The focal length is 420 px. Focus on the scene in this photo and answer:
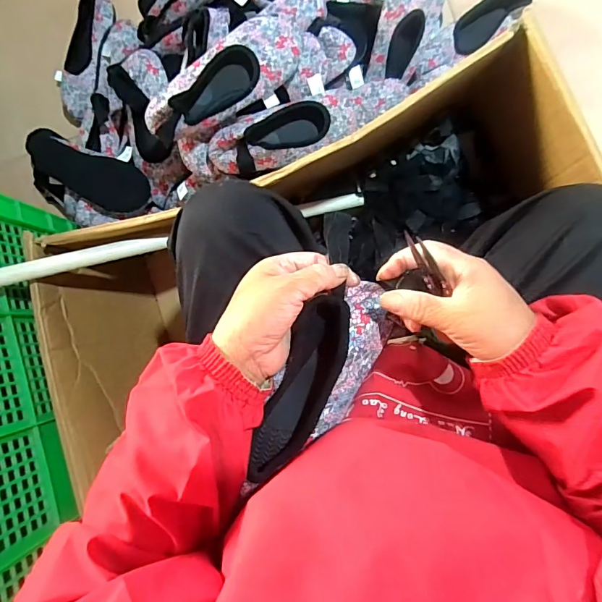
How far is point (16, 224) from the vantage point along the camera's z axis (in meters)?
0.66

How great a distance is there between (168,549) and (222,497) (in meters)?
0.05

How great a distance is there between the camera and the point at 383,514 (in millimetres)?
218

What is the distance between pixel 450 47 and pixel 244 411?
30.28 inches

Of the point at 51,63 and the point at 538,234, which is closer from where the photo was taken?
the point at 538,234

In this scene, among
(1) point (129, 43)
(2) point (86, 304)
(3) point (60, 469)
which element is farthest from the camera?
(1) point (129, 43)

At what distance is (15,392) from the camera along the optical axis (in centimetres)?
57.0

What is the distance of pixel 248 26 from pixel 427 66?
346mm

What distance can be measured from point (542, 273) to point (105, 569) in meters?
0.47

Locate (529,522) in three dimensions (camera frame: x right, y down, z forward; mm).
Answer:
(124, 120, 230)

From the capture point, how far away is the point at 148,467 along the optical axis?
12.07 inches

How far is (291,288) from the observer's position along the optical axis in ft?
1.04

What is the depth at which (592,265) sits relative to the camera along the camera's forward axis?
0.43 m

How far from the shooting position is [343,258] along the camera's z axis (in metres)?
0.35

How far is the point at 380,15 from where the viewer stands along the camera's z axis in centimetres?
72.1

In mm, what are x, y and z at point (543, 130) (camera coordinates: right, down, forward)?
(323, -226, 563)

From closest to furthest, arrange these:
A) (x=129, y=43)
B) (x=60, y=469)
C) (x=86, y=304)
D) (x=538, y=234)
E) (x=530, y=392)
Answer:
(x=530, y=392) → (x=538, y=234) → (x=60, y=469) → (x=86, y=304) → (x=129, y=43)

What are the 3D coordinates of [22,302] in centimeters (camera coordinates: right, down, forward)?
(-41.8, 0.2, 63.7)

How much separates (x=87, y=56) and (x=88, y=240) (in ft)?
1.70

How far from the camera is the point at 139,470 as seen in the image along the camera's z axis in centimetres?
30.7

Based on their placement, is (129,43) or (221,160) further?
(129,43)

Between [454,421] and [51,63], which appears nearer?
[454,421]

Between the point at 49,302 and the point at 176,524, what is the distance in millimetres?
424
